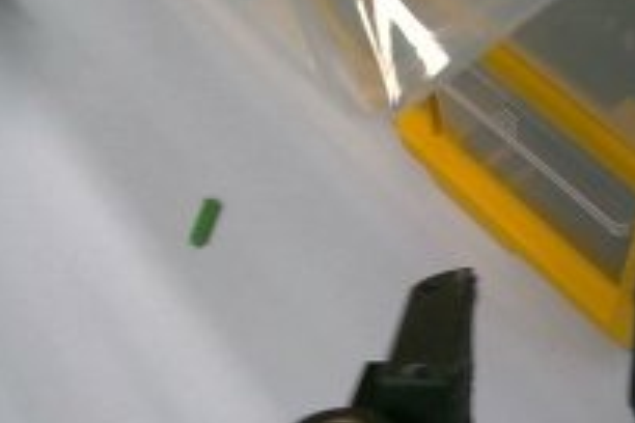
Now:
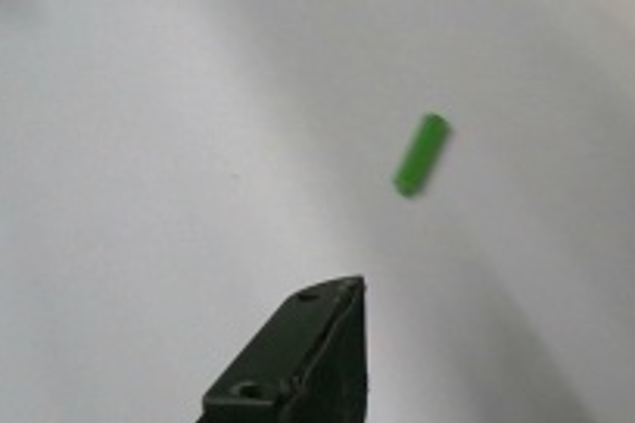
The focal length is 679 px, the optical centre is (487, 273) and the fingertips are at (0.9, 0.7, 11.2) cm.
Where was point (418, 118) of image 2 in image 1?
[201, 200]
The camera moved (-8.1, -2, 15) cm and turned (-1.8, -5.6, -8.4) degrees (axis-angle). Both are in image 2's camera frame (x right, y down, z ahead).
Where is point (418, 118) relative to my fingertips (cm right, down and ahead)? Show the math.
Same point in image 1: (201, 200)
Lens distortion: small
With the camera's turn undone = (201, 200) rotated by (1.8, 5.6, 8.4) degrees = (290, 146)
Parallax in x = 290 - 418 = -128 px
Pixels from centre = 290 - 487 = -197 px
Depth = (focal length · move right - pixels from centre · move ahead) / parallax = (679 · (-8.1) - (-197) · 15) / (-128) = (-5499.9 - (-2955)) / (-128) = -2544.9 / (-128) = 19.9 cm
Right of the camera = (x - centre x) · depth / focal length = (418 - 487) · 19.9 / 679 = -2.0 cm
Down from the camera = (y - centre y) · depth / focal length = (118 - 273) · 19.9 / 679 = -4.5 cm
Offset = (right, down, depth) - fingertips = (-2.0, -4.5, 19.9) - (0.9, 0.7, 11.2) = (-2.9, -5.2, 8.7) cm
Is that point where the fingertips would close? no
